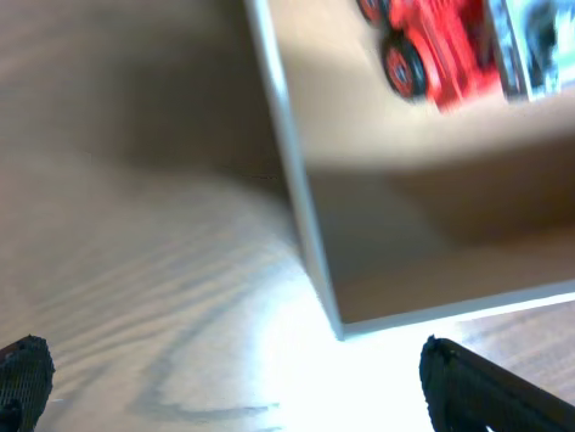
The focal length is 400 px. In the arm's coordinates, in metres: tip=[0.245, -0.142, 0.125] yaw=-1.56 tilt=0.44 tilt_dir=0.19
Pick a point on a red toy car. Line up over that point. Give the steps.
Red toy car: pixel (438, 48)
Where the gripper would land: (249, 272)
Offset right in the image ≈ 0.087 m
Offset up in the image ≈ 0.111 m
Image right, in the arm's axes = (cos(yaw), sin(yaw)) = (cos(-1.56), sin(-1.56)) = (0.011, -1.000)
Image up, in the arm's axes = (-sin(yaw), cos(yaw)) = (1.000, 0.011)
Move = offset right × image right + offset up × image up = 0.087 × (0.011, -1.000) + 0.111 × (1.000, 0.011) = (0.112, -0.086) m
New position = tip + move = (0.245, -0.142) + (0.112, -0.086) = (0.357, -0.228) m
Distance to move = √(0.112² + (-0.086)²) = 0.141 m
Lined up to begin with (within 0.02 m)? 0.141 ≥ 0.02, so no
